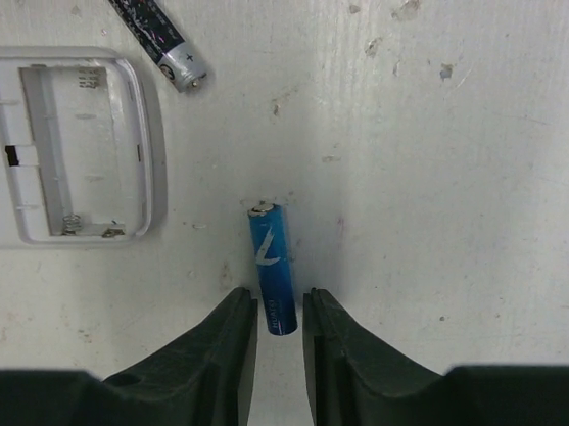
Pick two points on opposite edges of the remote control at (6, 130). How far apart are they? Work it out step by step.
Actual span ≈ 5.2 cm
Endpoints: (6, 48), (6, 246)
Span in the image = 246 − 48 = 198 px
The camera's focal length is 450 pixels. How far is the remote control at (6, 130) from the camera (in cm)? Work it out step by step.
Depth = focal length × actual span ÷ span in the image = 450 × 5.2 ÷ 198 = 11.8 cm
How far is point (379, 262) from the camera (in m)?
0.147
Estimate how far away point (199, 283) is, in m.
0.148
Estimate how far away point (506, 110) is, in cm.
13.1
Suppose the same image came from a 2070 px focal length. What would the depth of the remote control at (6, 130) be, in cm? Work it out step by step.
Depth = focal length × actual span ÷ span in the image = 2070 × 5.2 ÷ 198 = 54.4 cm
